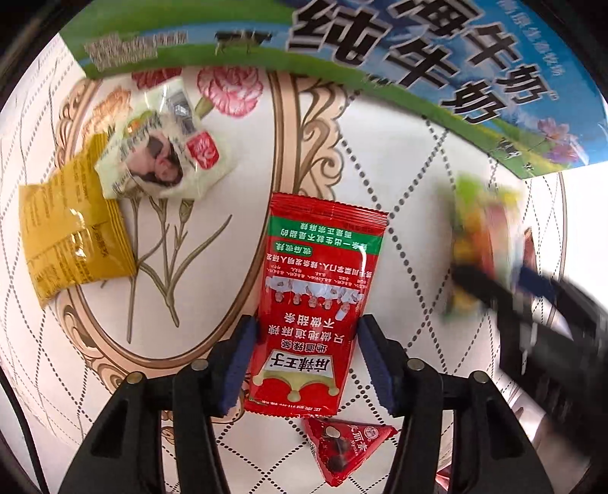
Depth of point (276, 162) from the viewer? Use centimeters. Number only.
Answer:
10.7
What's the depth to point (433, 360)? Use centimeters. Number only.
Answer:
12.1
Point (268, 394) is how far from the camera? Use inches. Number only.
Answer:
4.5
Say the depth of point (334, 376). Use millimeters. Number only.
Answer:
115
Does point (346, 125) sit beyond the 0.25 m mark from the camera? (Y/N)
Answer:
N
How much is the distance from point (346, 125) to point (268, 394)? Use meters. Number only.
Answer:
0.153
